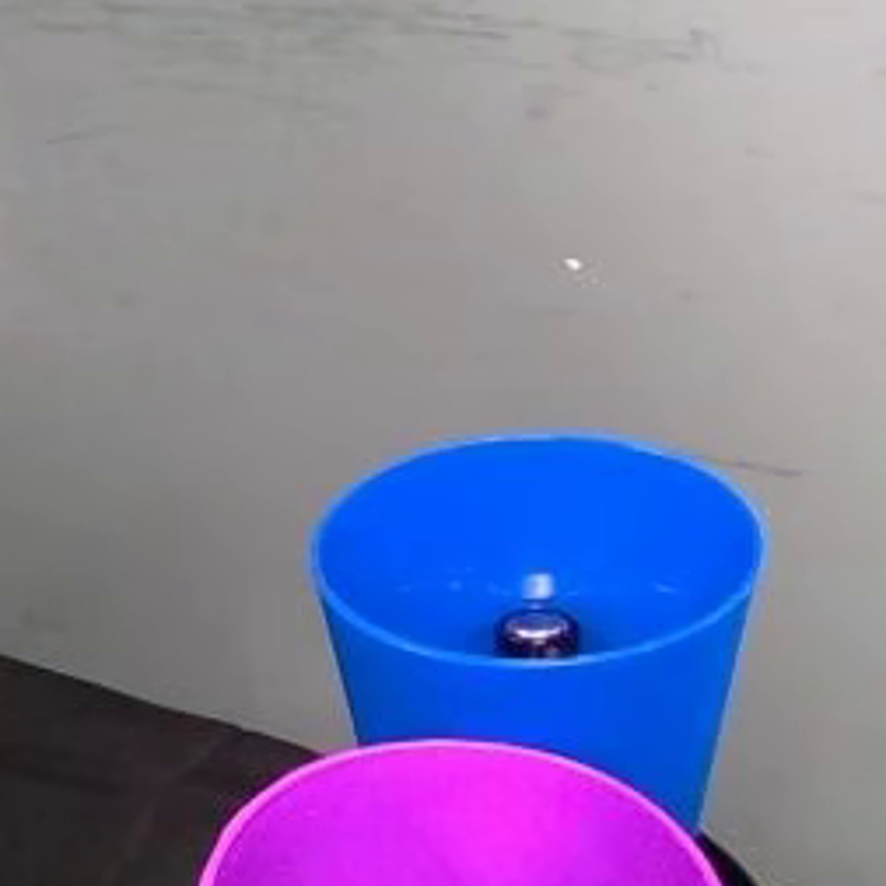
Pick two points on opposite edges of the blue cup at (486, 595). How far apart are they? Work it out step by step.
True span ≈ 6.1 cm
Edges: (314, 555), (737, 653)
Span in pixels = sqrt((737 - 314)^2 + (653 - 555)^2) = 434 px
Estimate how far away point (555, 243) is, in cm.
62.4
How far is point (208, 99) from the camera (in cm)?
67.2
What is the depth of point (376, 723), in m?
0.195
